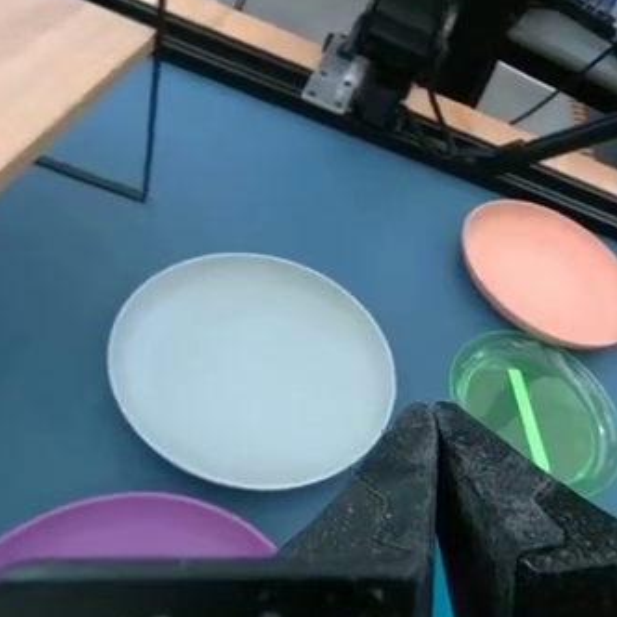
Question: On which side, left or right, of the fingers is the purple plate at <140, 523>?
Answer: left

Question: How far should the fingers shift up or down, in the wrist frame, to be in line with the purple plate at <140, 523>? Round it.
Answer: 0.16m down

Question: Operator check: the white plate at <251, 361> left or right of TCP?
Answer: left

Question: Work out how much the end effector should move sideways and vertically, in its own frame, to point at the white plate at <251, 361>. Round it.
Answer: 0.11m left, 0.11m down

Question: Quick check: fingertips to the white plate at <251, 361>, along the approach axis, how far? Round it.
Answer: 0.29m

